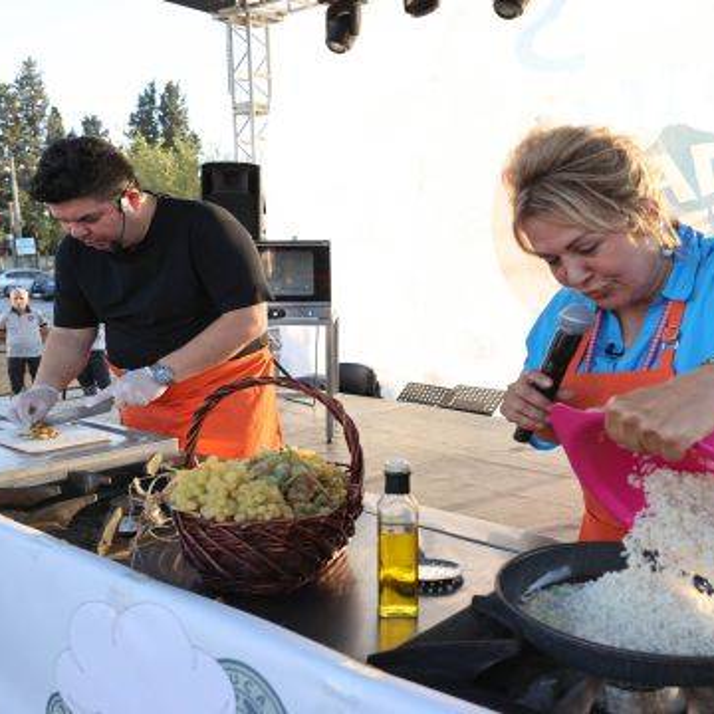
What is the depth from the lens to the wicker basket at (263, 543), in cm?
110.1
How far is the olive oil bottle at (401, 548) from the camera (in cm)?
109.1
